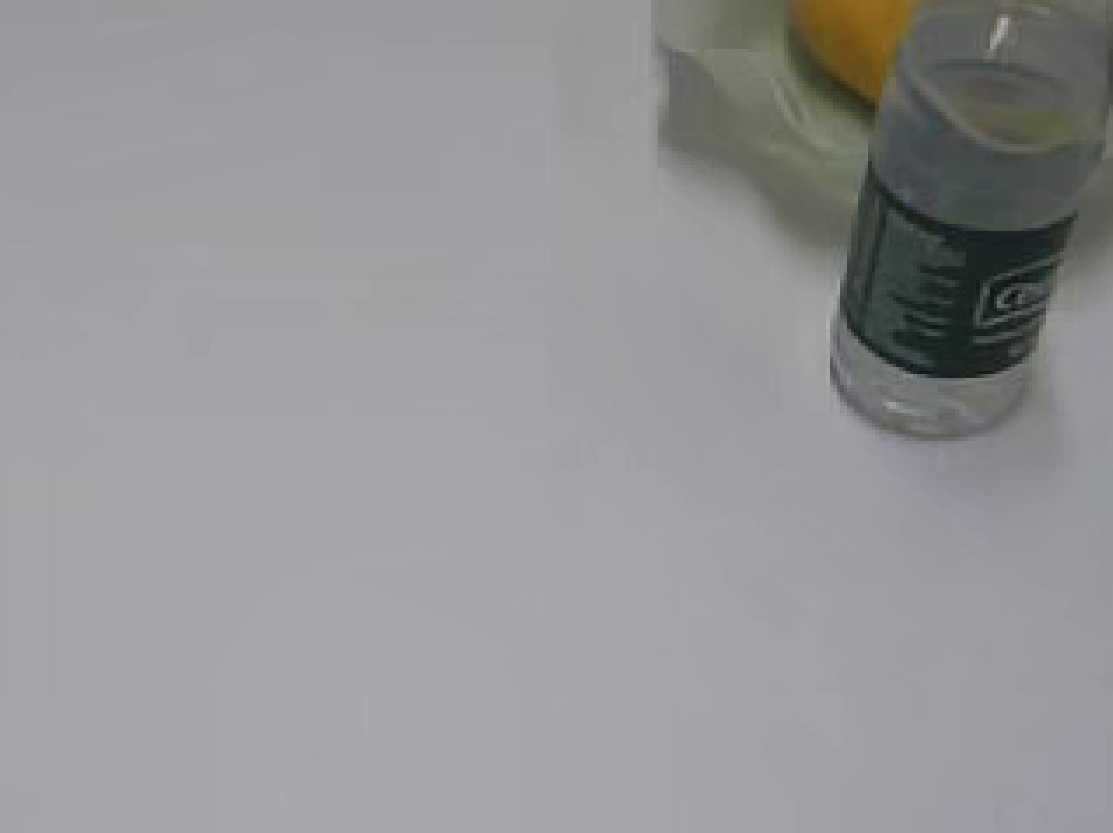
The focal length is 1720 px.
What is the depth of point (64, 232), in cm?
55.6
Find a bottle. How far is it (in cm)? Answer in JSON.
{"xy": [1002, 85], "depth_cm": 42.9}
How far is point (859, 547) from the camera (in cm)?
47.6
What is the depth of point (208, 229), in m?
0.56
